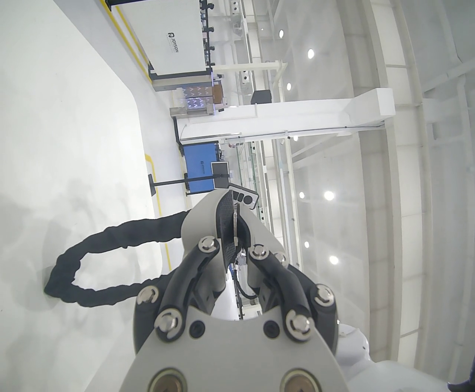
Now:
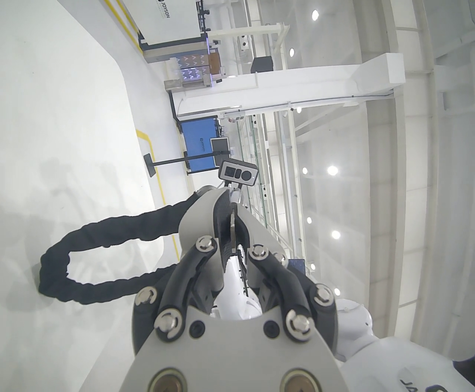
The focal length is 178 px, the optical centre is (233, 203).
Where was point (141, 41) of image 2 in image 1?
[150, 71]
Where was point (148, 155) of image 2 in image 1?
[150, 175]
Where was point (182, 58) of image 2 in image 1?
[187, 88]
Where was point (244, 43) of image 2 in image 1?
[245, 77]
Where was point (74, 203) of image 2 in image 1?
[86, 215]
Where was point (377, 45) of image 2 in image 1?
[368, 80]
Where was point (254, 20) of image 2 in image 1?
[254, 57]
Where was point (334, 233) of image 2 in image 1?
[332, 258]
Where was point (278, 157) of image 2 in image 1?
[276, 181]
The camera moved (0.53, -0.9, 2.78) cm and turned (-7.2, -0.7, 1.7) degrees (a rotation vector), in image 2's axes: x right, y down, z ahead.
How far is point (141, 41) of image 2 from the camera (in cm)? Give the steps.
Same point in image 1: (150, 71)
Lens distortion: too large to triangulate
Estimated depth ~ 274.8 cm
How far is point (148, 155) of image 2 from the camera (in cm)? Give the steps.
Same point in image 1: (150, 175)
Lens distortion: small
Without the rotation = (150, 175) rotated by (7.2, 0.7, -1.7) degrees = (149, 154)
Parallax in x = 149 - 148 = 1 px, too small to triangulate
Estimated depth ~ 258.7 cm
